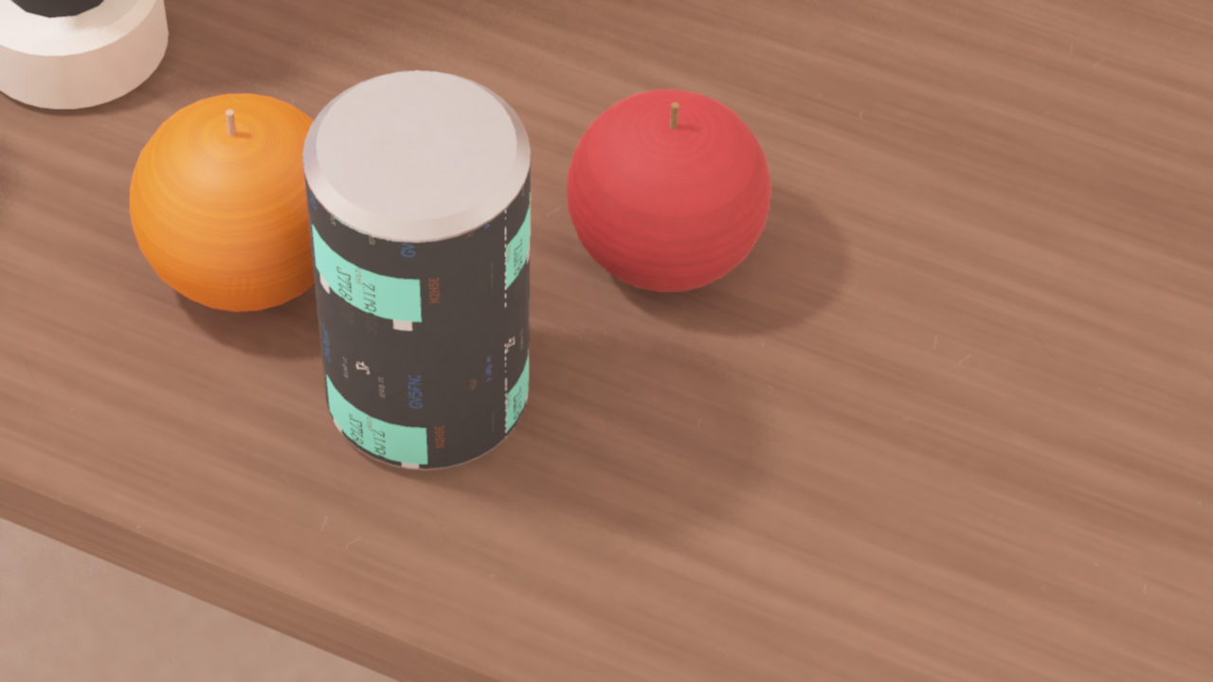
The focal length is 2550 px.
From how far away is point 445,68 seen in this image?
92.5 centimetres

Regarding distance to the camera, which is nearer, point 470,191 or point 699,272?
point 470,191

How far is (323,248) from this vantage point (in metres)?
0.75

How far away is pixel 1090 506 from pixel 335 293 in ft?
0.82

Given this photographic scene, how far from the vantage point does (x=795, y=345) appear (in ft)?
2.79

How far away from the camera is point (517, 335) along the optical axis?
78.6cm

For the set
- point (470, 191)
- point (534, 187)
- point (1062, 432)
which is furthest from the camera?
point (534, 187)

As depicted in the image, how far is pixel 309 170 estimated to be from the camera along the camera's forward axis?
0.73 meters

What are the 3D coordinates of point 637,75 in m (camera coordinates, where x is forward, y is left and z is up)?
(0.925, -0.011, 0.096)

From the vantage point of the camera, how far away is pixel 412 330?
2.473 feet

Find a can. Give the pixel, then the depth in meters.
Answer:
(421, 266), 0.731 meters

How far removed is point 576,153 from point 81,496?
195 millimetres

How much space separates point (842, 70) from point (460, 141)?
0.766 ft

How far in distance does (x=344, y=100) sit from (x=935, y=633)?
0.24 meters

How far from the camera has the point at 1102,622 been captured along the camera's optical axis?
789 millimetres

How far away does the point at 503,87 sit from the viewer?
36.21 inches

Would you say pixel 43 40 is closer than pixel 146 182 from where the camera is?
No

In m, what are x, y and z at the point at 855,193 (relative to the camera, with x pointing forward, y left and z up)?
(0.894, -0.087, 0.052)
